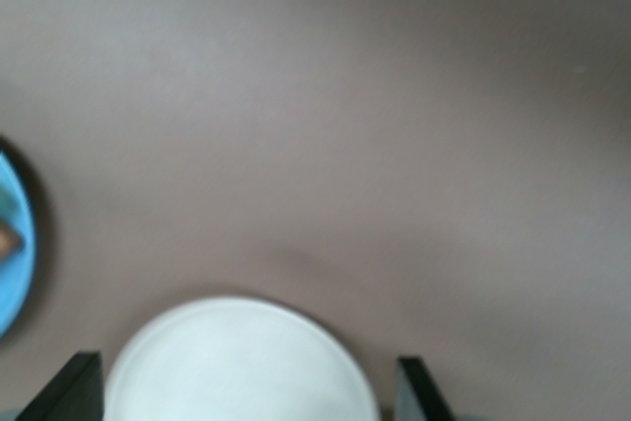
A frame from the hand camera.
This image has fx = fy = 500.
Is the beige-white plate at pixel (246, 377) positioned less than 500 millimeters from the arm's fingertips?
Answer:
Yes
